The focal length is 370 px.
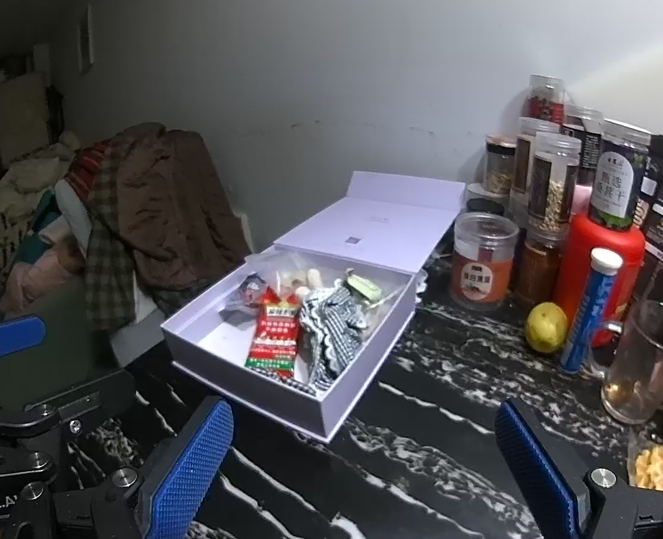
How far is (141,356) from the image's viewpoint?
42.6cm

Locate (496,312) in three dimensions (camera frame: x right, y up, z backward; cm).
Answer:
(21.9, -5.6, -45.2)

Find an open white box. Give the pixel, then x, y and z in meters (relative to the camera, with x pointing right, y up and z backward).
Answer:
(247, 385), at (-0.081, -0.108, -0.331)

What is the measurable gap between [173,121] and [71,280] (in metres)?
0.62

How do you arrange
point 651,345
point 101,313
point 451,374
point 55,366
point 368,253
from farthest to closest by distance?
1. point 55,366
2. point 101,313
3. point 368,253
4. point 451,374
5. point 651,345

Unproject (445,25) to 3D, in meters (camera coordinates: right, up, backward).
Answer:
(0.185, 0.434, -0.517)

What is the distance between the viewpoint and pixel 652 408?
0.24 meters

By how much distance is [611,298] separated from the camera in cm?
31.6

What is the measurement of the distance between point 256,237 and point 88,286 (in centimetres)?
52.0

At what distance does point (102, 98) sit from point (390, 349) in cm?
192.4

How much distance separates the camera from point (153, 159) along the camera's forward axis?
0.84 meters

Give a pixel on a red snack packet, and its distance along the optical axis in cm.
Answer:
(274, 337), 40.2 cm

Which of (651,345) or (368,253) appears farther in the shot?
(368,253)

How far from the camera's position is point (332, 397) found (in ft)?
0.98

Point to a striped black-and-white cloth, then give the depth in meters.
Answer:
(333, 334), 0.345 meters

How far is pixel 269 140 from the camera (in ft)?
2.93

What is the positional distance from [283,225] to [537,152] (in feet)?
2.38

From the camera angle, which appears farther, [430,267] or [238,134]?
[238,134]

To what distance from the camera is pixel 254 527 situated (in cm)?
23.4

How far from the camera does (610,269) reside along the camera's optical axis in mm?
272
